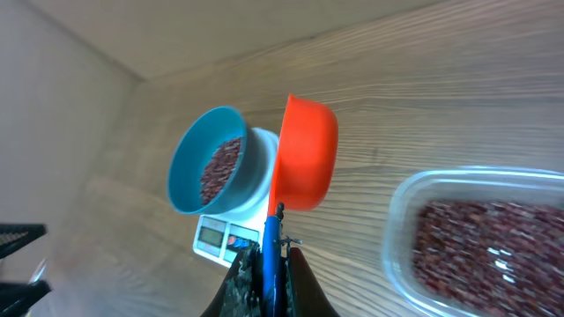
Input: Figure out whether the tub near (x=397, y=230) lies left or right of the hand.
Output: right
Input: How far should the end effector advance along its axis to be level with the tub near (x=397, y=230) (cm)? Leave out the unit.
Output: 13.0
